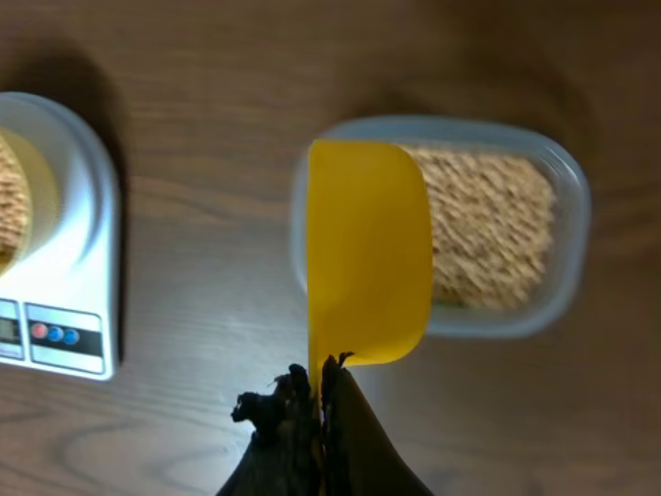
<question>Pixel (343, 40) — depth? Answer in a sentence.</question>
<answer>The depth is 31.1cm.</answer>
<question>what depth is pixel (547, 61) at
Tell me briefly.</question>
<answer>30.4cm, roughly.</answer>
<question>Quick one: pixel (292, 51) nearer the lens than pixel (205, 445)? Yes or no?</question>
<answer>yes</answer>
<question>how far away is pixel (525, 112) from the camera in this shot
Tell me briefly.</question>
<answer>Estimated at 31.0cm.</answer>
